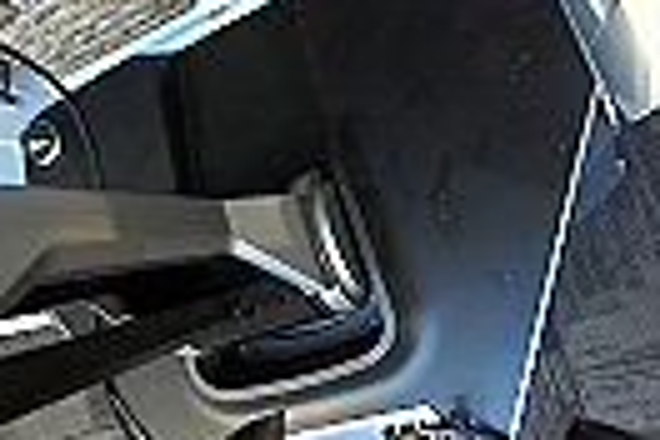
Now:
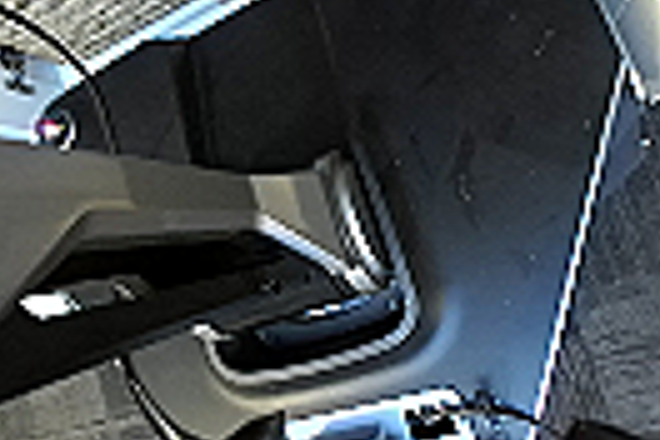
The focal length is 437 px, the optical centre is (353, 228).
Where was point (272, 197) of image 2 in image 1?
[247, 222]
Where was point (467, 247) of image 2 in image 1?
[445, 266]
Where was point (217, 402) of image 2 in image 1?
[197, 417]
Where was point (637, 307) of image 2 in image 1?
[617, 322]
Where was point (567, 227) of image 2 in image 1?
[542, 247]
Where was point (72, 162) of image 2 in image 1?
[34, 200]
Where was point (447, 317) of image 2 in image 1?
[425, 336]
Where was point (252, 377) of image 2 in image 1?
[232, 393]
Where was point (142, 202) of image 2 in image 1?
[109, 234]
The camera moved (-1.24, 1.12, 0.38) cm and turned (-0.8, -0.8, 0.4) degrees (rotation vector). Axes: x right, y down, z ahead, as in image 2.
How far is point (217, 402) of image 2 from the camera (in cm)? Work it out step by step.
Same point in image 1: (197, 417)
Lens distortion: small
Without the rotation = (197, 417) rotated by (0.8, 0.8, -0.4) degrees = (206, 410)
Parallax in x = 206 - 217 = -11 px
Pixels from centre = 206 - 353 = -147 px
Depth = (focal length × move right - pixels from centre × move ahead) / parallax = (437 × (-1.24) - (-147) × 0.38) / (-11) = (-541.88 - (-55.86)) / (-11) = -486.02 / (-11) = 44.2 cm
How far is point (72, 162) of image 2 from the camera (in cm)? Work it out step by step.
Same point in image 1: (34, 200)
Lens distortion: small
Without the rotation = (34, 200) rotated by (0.8, 0.8, -0.4) degrees = (43, 196)
Parallax in y = 196 - 162 = 34 px
Pixels from centre = 196 - 228 = -32 px
Depth = (focal length × move down - pixels from centre × move ahead) / parallax = (437 × 1.12 - (-32) × 0.38) / 34 = (489.44 - (-12.16)) / 34 = 501.6 / 34 = 14.8 cm
